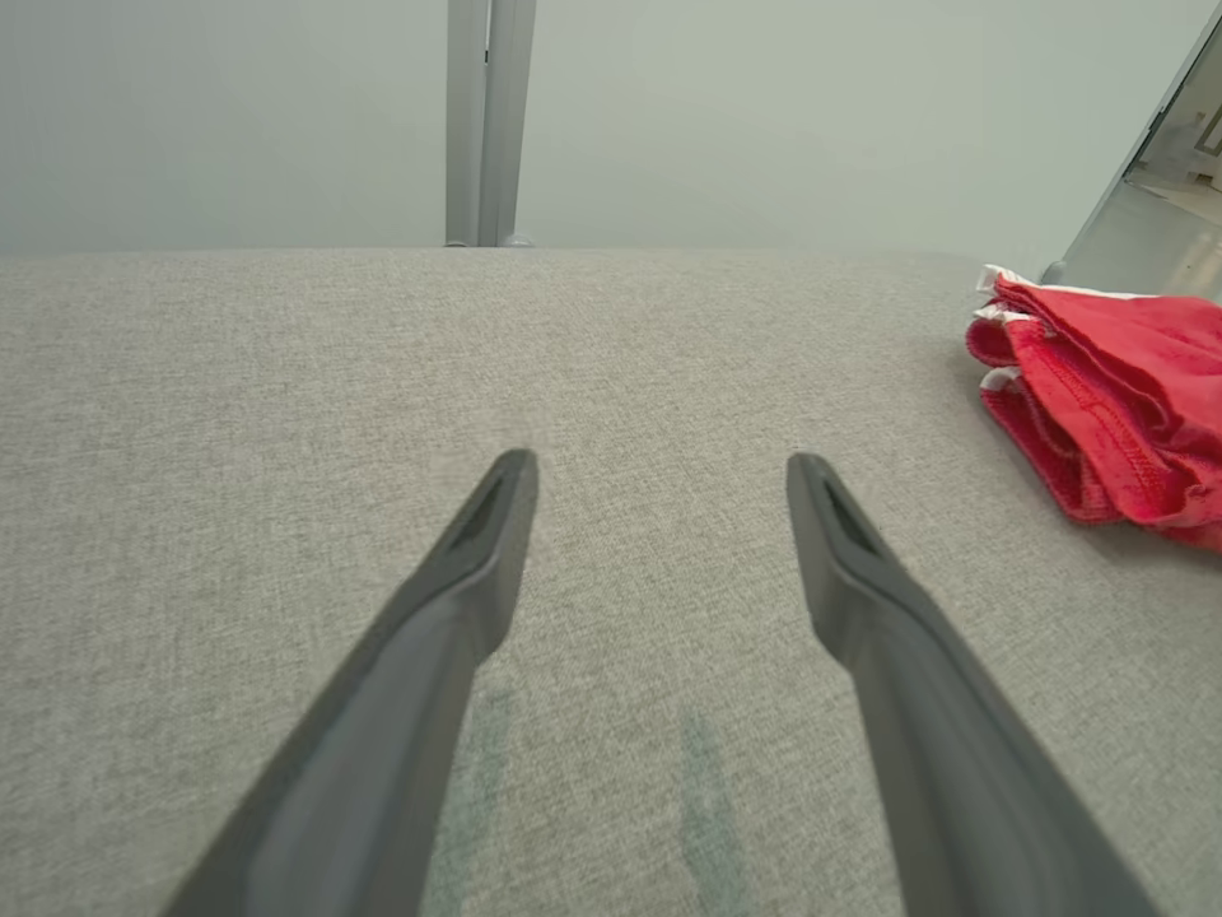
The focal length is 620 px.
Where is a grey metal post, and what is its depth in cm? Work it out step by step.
Pixel: (489, 121)
Edge pixels: (446, 122), (523, 124)
Size in the image = sqrt((523 - 446)^2 + (124 - 122)^2) = 77 px
Actual size ≈ 7.1 cm
Distance from the camera = focal length * actual size / size in the image = 620 * 7.1 / 77 = 57.2 cm
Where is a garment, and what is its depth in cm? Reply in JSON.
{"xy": [1170, 422], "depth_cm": 22.3}
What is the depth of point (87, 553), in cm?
14.3
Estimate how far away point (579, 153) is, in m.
0.627
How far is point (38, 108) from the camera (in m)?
0.421
